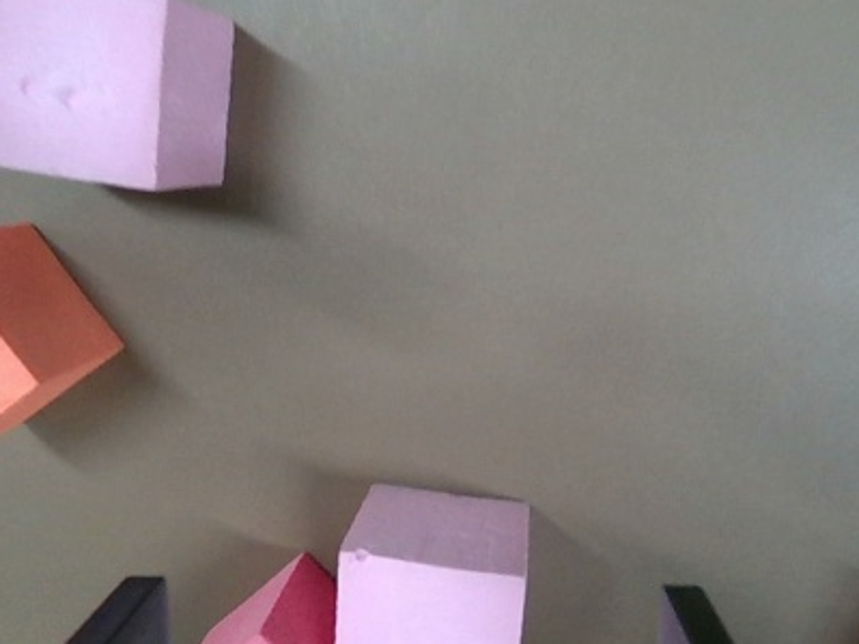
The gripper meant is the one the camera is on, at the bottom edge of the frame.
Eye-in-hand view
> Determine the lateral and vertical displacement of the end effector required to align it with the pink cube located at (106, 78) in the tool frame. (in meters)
left by 0.101 meters, up by 0.126 meters
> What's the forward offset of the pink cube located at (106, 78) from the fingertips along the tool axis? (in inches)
4.1 inches
